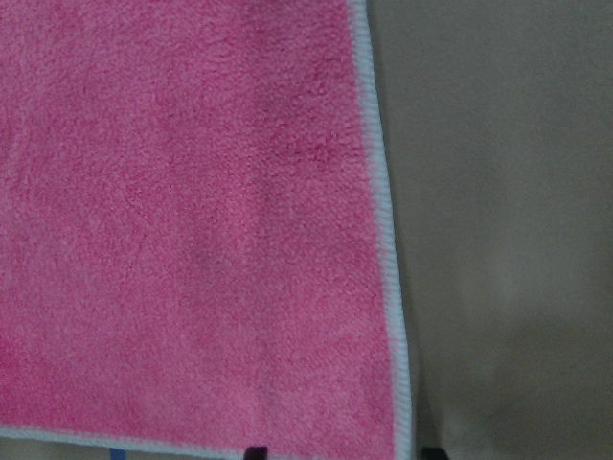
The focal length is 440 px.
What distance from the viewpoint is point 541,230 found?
0.450 ft

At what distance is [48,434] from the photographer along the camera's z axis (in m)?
0.226

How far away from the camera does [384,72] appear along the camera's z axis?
0.149 m

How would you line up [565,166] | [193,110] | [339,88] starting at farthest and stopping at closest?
[193,110], [339,88], [565,166]

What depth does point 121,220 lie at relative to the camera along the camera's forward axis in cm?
19.4

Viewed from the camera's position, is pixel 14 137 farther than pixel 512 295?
Yes

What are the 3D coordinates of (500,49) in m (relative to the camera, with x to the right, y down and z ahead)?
(0.060, -0.055, 0.136)

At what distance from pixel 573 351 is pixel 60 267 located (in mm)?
214

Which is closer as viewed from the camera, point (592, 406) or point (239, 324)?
point (592, 406)

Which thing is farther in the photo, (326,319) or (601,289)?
(326,319)

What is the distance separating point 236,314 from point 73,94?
123 mm

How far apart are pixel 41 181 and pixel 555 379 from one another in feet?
0.745

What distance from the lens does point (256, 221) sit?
170 mm

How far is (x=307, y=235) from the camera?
0.534ft

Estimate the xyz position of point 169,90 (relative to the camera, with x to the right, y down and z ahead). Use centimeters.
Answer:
(-5.6, -5.6, 17.9)

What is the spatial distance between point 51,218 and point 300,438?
151 millimetres

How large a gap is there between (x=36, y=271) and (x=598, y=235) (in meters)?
0.237

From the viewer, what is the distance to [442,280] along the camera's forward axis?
0.491ft

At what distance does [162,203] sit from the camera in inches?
7.29

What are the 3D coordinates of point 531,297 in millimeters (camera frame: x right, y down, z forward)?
(71, 22, 140)

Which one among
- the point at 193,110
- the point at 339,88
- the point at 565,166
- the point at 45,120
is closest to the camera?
the point at 565,166

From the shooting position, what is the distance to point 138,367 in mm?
199

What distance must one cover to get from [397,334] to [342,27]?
108 millimetres
